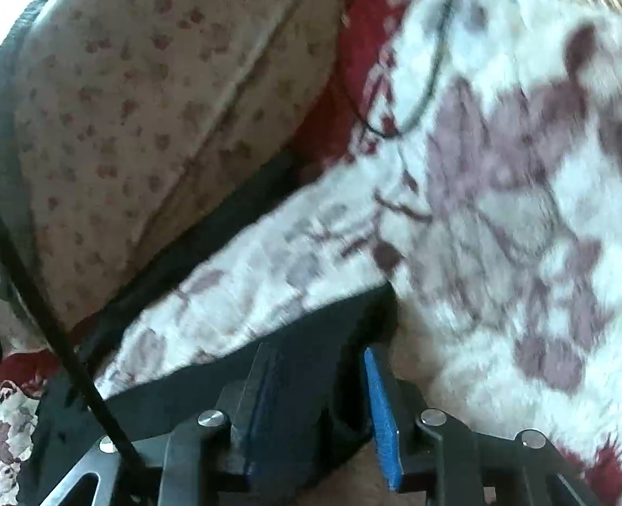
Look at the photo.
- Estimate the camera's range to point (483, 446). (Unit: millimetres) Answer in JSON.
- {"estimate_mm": 65}
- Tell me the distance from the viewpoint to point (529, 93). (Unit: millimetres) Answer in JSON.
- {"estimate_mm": 113}
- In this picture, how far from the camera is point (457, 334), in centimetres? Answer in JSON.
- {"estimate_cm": 15.1}
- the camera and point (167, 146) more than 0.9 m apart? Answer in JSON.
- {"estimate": false}
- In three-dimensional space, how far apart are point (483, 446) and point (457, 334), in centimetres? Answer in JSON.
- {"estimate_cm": 9.2}
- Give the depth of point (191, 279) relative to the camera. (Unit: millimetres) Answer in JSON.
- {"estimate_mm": 346}
